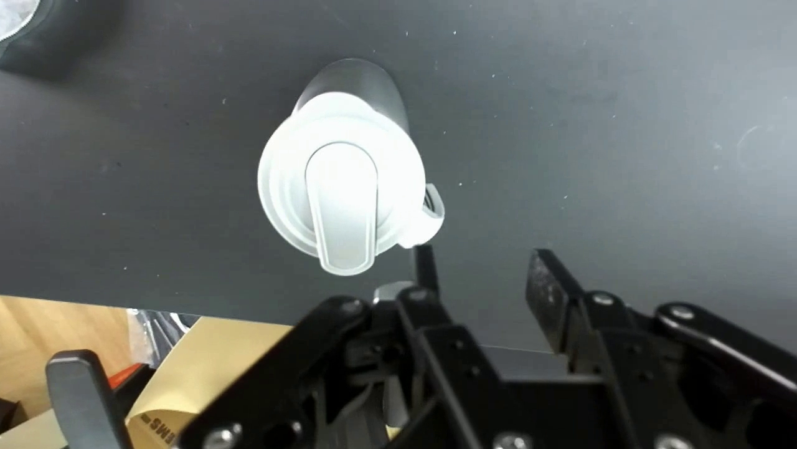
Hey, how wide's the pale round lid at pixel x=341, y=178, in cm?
A grasp on the pale round lid at pixel x=341, y=178 requires a jaw opening of about 8.7 centimetres.
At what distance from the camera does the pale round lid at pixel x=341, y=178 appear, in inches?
From the viewpoint of this photo, the pale round lid at pixel x=341, y=178 is 9.2 inches away.
